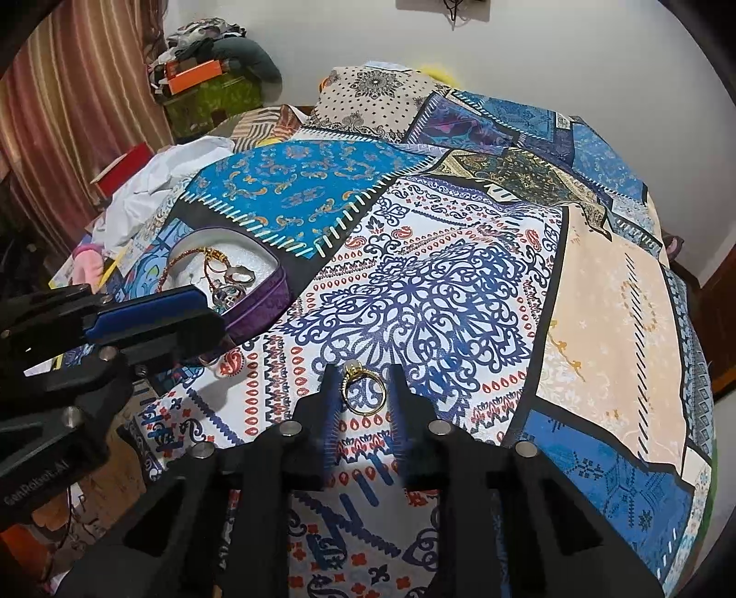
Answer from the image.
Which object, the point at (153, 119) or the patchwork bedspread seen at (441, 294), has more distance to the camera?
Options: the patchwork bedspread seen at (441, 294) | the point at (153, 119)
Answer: the point at (153, 119)
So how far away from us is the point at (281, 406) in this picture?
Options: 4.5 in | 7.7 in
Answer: 4.5 in
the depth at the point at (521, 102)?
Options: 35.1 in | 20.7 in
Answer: 35.1 in
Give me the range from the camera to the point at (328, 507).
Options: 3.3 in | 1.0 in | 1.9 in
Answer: 3.3 in
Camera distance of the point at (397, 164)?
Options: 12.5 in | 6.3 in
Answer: 12.5 in
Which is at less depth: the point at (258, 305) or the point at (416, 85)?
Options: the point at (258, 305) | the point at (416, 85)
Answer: the point at (258, 305)
